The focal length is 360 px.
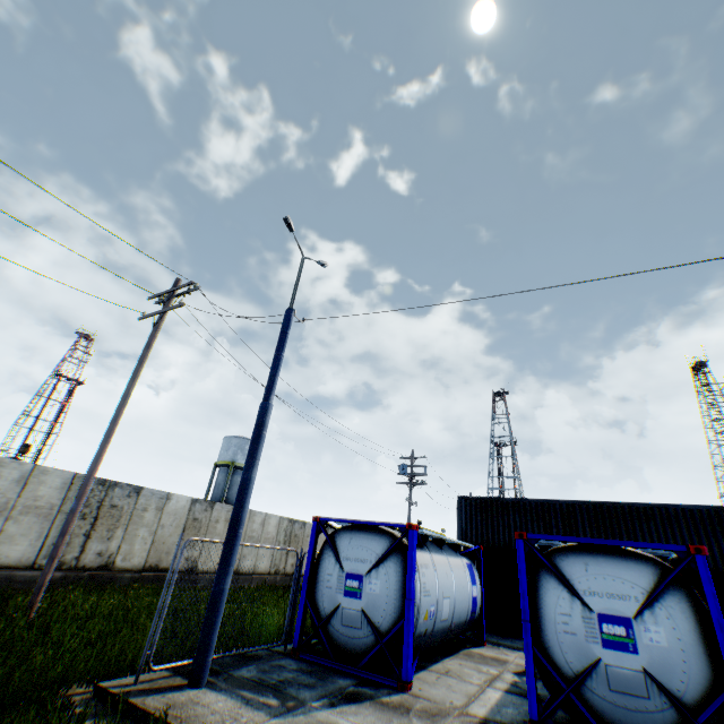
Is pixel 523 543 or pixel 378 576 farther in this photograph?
pixel 378 576

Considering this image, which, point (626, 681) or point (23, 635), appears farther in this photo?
point (23, 635)

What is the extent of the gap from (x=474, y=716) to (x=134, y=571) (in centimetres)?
1318

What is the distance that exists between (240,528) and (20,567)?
371 inches

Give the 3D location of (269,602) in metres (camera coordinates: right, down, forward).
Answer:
(-3.55, 9.25, 13.93)

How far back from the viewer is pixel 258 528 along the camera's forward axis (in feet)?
63.5

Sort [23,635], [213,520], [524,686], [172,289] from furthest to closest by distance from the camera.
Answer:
[213,520] → [172,289] → [524,686] → [23,635]

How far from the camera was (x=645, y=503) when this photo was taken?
58.1ft

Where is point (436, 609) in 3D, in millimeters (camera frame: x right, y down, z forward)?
(1847, 6161, 9023)

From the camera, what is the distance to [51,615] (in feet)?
27.7

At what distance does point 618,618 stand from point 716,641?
1.27 meters

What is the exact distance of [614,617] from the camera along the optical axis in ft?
20.3

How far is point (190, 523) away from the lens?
632 inches

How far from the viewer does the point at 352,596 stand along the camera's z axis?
8.42 metres

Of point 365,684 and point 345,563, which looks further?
point 345,563

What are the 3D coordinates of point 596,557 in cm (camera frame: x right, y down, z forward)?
(441, 366, 680)

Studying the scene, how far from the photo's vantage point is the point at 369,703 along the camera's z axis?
6285mm

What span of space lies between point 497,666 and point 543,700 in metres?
2.45

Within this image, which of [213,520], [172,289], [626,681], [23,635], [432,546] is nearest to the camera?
[626,681]

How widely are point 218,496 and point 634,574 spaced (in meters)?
40.1

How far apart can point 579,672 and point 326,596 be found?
5.28 metres

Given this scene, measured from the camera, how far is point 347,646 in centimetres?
812

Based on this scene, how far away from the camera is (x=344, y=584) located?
8.64m
